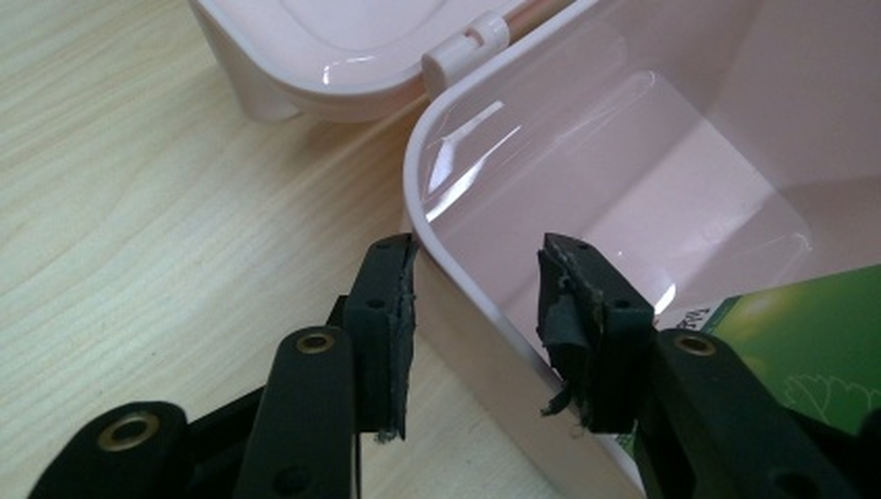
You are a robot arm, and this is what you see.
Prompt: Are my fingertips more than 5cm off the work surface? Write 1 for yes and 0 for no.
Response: 1

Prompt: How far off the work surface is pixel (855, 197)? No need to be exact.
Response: Relative to the work surface, the height of pixel (855, 197) is 3cm.

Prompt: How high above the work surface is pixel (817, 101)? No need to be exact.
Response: Relative to the work surface, the height of pixel (817, 101) is 5cm.

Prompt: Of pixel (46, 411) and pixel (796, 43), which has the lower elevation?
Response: Of pixel (46, 411) and pixel (796, 43), pixel (46, 411) is lower.

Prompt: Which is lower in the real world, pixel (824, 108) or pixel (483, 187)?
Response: The one that's lower is pixel (483, 187).

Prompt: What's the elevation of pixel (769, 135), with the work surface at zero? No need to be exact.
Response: Measured up from the work surface, pixel (769, 135) is at 2cm.

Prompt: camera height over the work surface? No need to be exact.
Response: The lens's height over the work surface is 21cm.

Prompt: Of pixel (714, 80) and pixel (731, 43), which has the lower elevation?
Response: The one that's lower is pixel (714, 80).

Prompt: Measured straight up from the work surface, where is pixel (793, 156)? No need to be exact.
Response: Measured up from the work surface, pixel (793, 156) is at 2cm.

